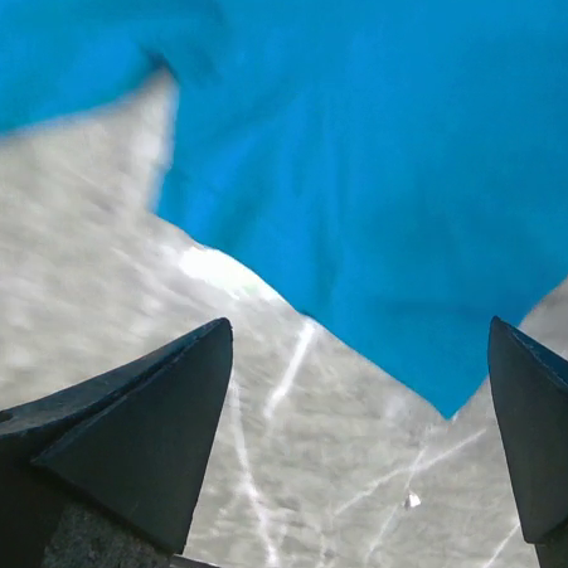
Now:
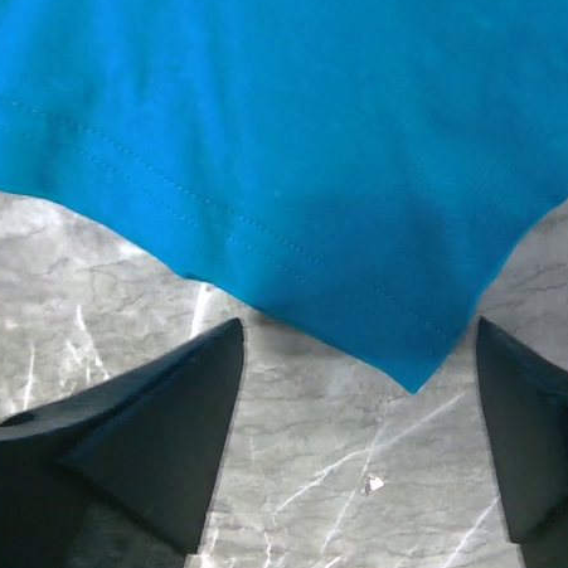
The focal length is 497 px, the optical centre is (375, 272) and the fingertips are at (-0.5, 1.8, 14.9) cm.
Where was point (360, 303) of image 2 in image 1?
[414, 345]
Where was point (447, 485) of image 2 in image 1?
[472, 511]
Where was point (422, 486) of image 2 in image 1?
[451, 509]
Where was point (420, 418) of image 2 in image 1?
[452, 446]
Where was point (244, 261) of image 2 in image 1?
[340, 304]
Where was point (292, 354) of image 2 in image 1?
[363, 380]
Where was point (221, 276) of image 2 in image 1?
[324, 313]
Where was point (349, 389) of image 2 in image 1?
[401, 414]
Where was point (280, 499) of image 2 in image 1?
[338, 504]
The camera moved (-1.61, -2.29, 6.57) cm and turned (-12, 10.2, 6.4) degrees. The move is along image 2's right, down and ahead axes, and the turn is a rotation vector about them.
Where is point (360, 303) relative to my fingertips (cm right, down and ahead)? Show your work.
Same point in image 1: (414, 345)
Lens distortion: small
Without the rotation = (414, 345) rotated by (12, -10.2, -6.4) degrees = (327, 241)
Disparity in y = 241 - 303 = -62 px
Pixels from centre = 241 - 272 = -31 px
Depth = (focal length · move down - pixels from centre · move ahead) / disparity = (497 · (-2.29) - (-31) · 6.57) / (-62) = (-1138.13 - (-203.67)) / (-62) = -934.46 / (-62) = 15.1 cm
Right of the camera = (x - centre x) · depth / focal length = (360 - 375) · 15.1 / 497 = -0.5 cm
Down from the camera = (y - centre y) · depth / focal length = (303 - 272) · 15.1 / 497 = 0.9 cm
From the fingertips = (right, down, depth) - fingertips = (-0.5, 0.9, 15.1) - (-0.5, 1.8, 14.9) = (0.0, -0.9, 0.2) cm
Between the fingers? maybe
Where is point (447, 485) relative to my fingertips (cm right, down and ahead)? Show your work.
Same point in image 1: (472, 511)
Lens distortion: small
Without the rotation = (472, 511) rotated by (12, -10.2, -6.4) degrees = (397, 383)
Disparity in y = 383 - 485 = -102 px
Pixels from centre = 383 - 272 = 111 px
Depth = (focal length · move down - pixels from centre · move ahead) / disparity = (497 · (-2.29) - 111 · 6.57) / (-102) = (-1138.13 - 729.27) / (-102) = -1867.4 / (-102) = 18.3 cm
Right of the camera = (x - centre x) · depth / focal length = (447 - 375) · 18.3 / 497 = 2.7 cm
Down from the camera = (y - centre y) · depth / focal length = (485 - 272) · 18.3 / 497 = 7.8 cm
From the fingertips = (right, down, depth) - fingertips = (2.7, 7.8, 18.3) - (-0.5, 1.8, 14.9) = (3.2, 6.0, 3.4) cm
Between the fingers? no
